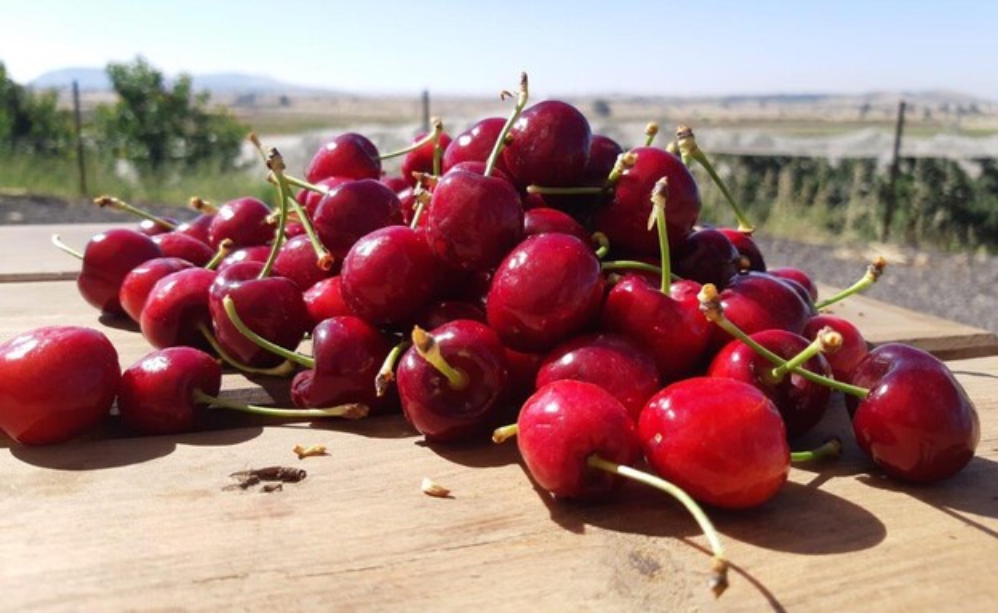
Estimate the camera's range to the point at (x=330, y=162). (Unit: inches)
Around 11.5 inches

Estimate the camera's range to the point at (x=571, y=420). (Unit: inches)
Around 10.1 inches

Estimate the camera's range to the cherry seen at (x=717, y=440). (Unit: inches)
Around 10.1 inches

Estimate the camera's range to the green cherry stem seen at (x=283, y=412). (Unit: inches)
Around 10.5 inches

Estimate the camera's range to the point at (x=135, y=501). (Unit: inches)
Around 10.1 inches

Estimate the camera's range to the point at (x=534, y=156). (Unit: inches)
Around 10.7 inches

